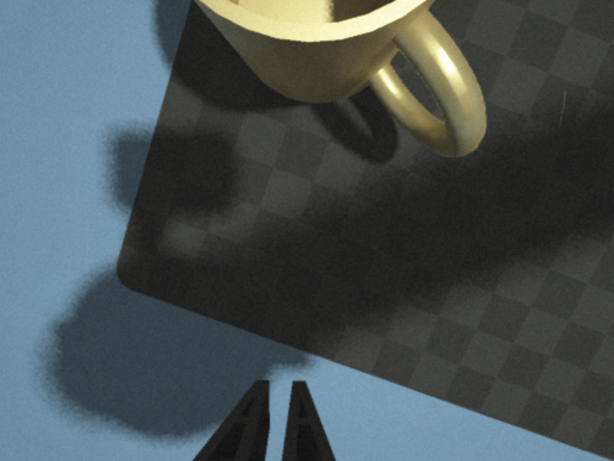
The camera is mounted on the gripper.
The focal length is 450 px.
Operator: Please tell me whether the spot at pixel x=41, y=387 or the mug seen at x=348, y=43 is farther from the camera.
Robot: The spot at pixel x=41, y=387.
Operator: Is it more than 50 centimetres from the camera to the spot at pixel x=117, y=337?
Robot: No.
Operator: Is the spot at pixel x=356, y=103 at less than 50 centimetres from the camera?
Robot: Yes.
